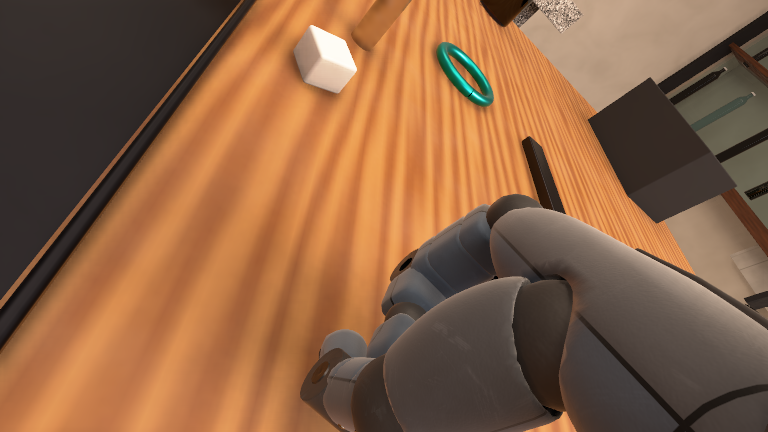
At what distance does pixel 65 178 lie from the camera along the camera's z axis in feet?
0.392

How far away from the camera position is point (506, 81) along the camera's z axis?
0.567 meters

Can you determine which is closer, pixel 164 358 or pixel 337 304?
pixel 164 358

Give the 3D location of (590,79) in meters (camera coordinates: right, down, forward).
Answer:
(2.188, -1.447, 4.120)

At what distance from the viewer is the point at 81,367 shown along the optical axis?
9.9cm

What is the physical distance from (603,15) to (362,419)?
454.8 centimetres

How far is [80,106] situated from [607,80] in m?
4.894

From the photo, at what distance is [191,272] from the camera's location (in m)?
0.130

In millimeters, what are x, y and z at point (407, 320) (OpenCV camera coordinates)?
(7, 30, 112)

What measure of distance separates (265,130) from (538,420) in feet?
0.542

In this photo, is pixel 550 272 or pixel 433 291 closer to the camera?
pixel 550 272

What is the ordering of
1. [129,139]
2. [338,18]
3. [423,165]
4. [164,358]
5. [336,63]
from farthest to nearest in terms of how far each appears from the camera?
[338,18]
[423,165]
[336,63]
[129,139]
[164,358]

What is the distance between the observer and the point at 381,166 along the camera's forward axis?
23.7 centimetres

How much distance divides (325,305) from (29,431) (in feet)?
0.298

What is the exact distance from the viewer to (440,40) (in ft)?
1.495

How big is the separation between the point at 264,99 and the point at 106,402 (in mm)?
147

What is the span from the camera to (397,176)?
0.243m

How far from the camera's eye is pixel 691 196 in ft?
2.376

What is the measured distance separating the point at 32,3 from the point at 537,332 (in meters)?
0.198

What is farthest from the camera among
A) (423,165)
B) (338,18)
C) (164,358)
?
(338,18)

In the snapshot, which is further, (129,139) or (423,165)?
(423,165)

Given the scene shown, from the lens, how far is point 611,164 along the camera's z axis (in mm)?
790

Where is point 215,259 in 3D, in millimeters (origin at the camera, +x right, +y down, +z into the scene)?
(-60, 15, 138)
